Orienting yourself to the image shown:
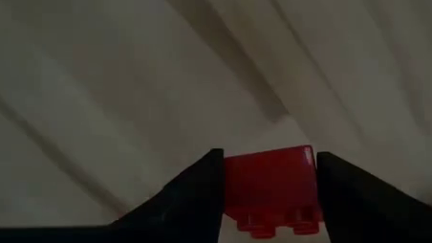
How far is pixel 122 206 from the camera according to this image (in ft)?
0.73

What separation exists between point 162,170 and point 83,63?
3.13 inches

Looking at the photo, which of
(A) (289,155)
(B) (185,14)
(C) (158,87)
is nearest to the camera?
(A) (289,155)

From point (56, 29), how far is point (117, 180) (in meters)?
0.10

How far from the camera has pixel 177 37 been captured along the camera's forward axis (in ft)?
0.54

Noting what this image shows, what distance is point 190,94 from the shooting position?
0.18m

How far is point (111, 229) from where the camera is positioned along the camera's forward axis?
0.124 ft

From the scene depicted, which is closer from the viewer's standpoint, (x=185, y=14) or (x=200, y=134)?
(x=185, y=14)

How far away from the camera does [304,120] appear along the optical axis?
0.578 feet

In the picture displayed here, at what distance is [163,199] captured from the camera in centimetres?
7.1

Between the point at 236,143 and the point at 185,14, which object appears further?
the point at 236,143

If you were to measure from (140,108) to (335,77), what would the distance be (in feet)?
0.37

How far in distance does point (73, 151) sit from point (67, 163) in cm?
1.1

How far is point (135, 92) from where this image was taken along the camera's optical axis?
183 mm

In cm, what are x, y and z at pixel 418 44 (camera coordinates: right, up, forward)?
(10.4, 3.9, 14.9)

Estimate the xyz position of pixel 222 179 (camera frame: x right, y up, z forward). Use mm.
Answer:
(2, -18, 99)

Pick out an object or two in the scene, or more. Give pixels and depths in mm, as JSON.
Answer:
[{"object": "red block", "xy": [269, 189], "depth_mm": 96}]

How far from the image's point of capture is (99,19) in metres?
0.17
